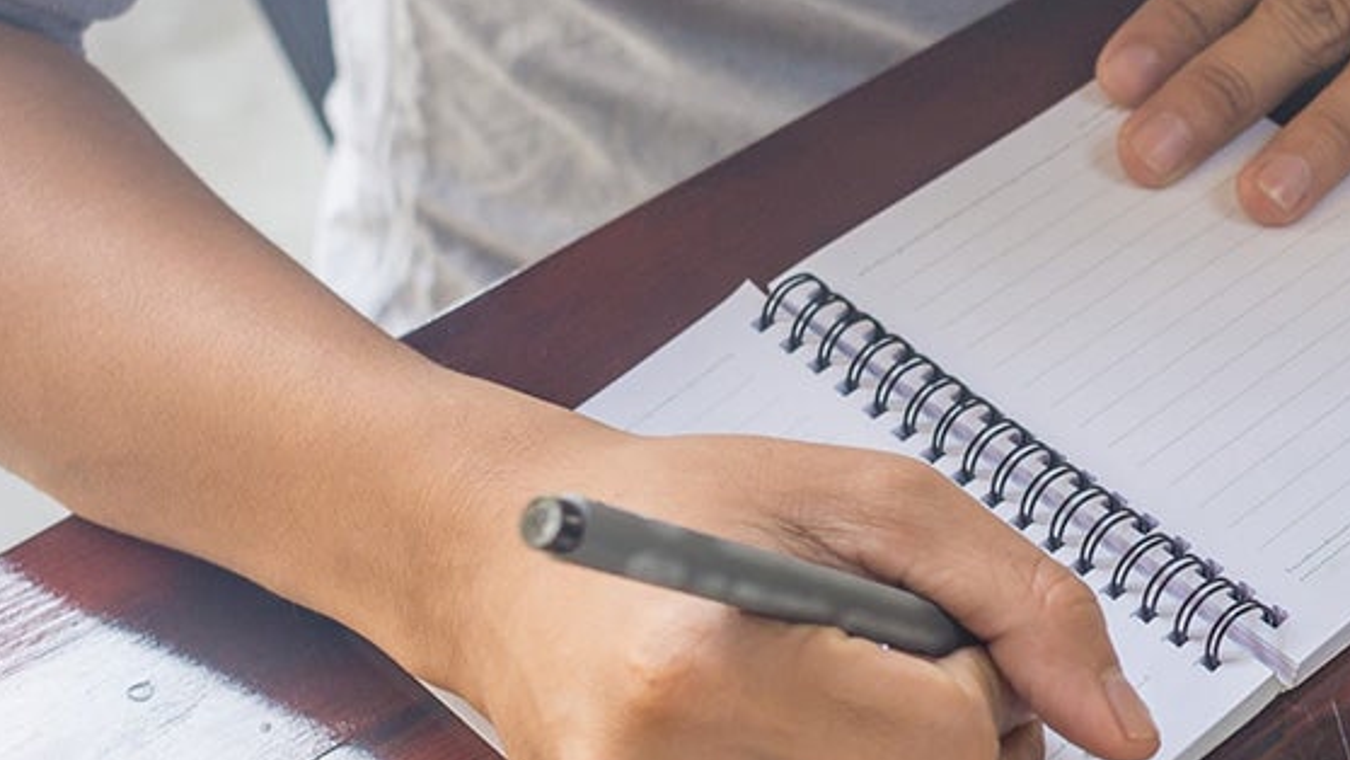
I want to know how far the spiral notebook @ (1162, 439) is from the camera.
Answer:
Around 86.5 cm.
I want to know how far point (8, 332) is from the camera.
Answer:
Around 88.5 cm.
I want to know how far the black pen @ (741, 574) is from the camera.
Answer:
Around 73.6 cm.
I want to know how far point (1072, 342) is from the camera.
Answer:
Around 88.9 cm.
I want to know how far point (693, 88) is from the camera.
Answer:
Around 108.3 cm.
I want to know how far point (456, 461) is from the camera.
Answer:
Around 83.0 cm.
